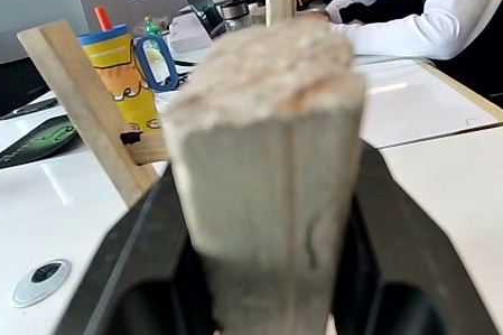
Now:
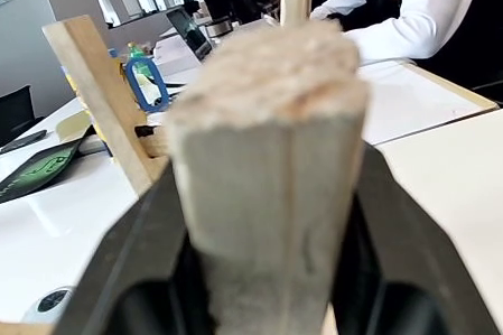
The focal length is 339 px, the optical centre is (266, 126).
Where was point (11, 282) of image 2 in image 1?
[11, 248]
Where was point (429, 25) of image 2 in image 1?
[453, 24]
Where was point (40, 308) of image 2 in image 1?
[34, 279]
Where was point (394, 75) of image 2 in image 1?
[410, 75]
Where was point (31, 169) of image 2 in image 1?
[41, 136]
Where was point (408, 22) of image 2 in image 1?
[430, 20]
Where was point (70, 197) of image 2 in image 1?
[74, 169]
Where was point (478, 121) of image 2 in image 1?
[495, 133]
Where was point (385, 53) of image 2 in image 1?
[404, 50]
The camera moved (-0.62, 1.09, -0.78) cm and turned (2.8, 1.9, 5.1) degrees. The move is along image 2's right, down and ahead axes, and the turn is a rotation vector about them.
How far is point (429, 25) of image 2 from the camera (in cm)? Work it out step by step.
In image 1: (453, 24)
Lens distortion: small
With the camera's turn undone = (453, 24) rotated by (-2.8, -1.9, -5.1) degrees = (427, 28)
Disparity in y = 28 − 25 = 3 px, too small to triangulate
Depth ≈ 66.7 cm
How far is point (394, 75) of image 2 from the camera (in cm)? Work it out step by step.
In image 1: (410, 75)
Lens distortion: small
With the camera's turn undone = (410, 75) rotated by (-2.8, -1.9, -5.1) degrees = (392, 81)
Disparity in y = 81 − 75 = 6 px, too small to triangulate
Depth ≈ 63.8 cm
